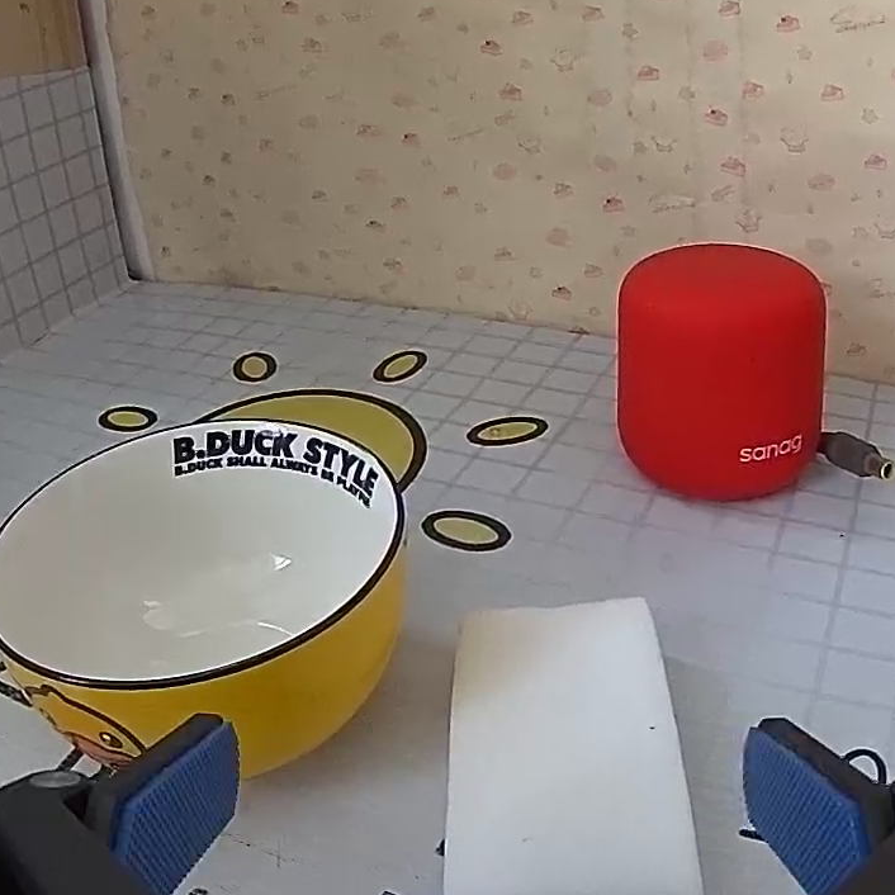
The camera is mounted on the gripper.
> To make space for a caption beside the white sponge block located at (568, 808), away from the red cylindrical speaker, should the image be padded on the right or left edge?
Left.
> If a level laser beam moves downward across the image from its top, which of the white sponge block located at (568, 808) or the red cylindrical speaker does it cross first?
The red cylindrical speaker.
> If the gripper were directly over the white sponge block located at (568, 808) but should be over the red cylindrical speaker, which way should it shift to correct the error, right or left?
Right.
